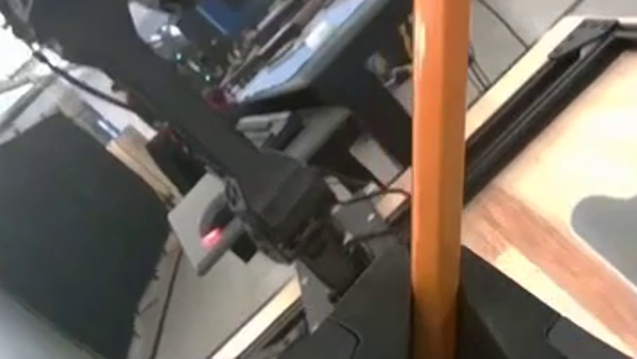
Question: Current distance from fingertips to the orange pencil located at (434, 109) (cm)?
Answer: About 3.8 cm

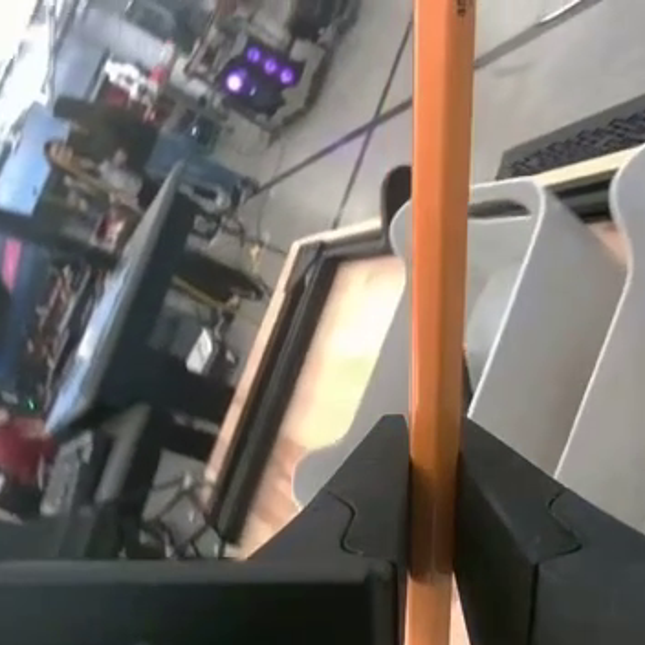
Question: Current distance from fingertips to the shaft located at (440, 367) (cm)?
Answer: About 2.8 cm

